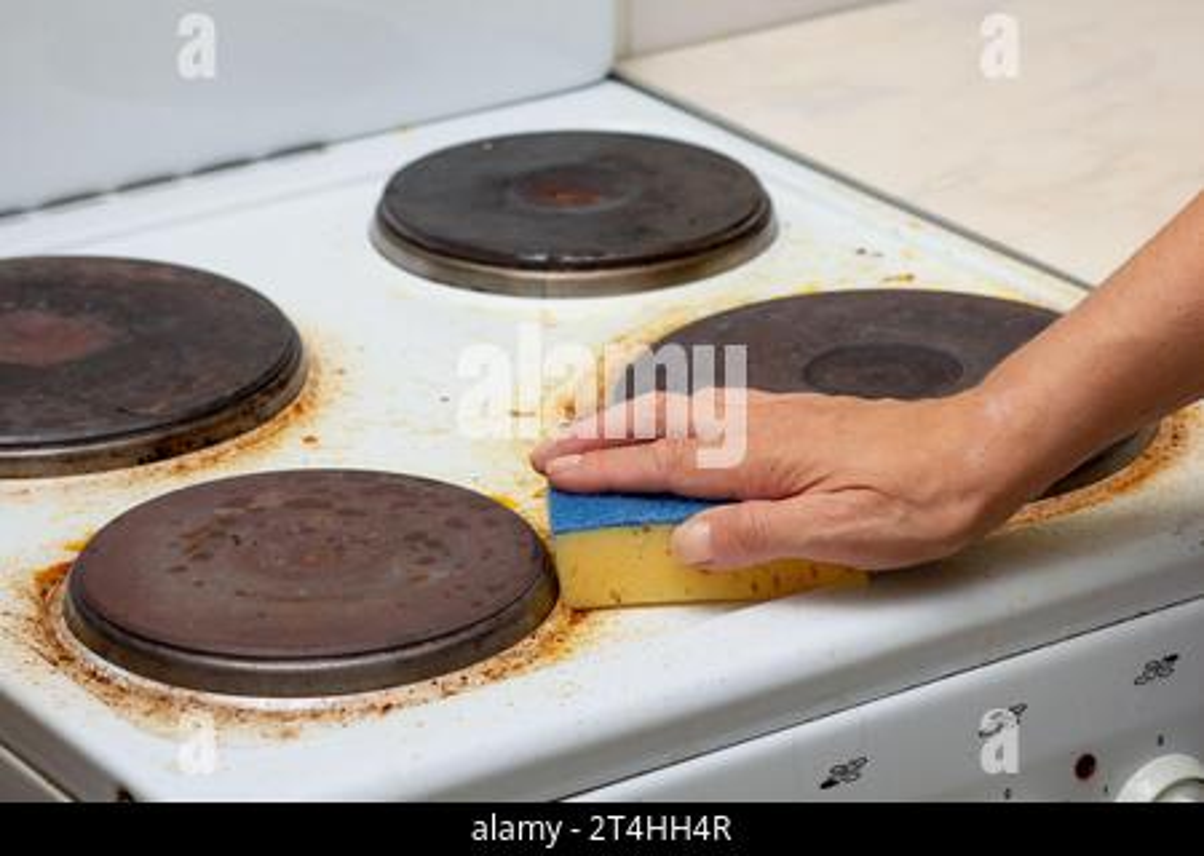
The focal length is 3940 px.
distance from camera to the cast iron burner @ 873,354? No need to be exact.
about 1.3 meters

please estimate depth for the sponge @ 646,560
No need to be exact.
about 1.2 meters

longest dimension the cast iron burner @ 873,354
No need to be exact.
about 0.2 meters

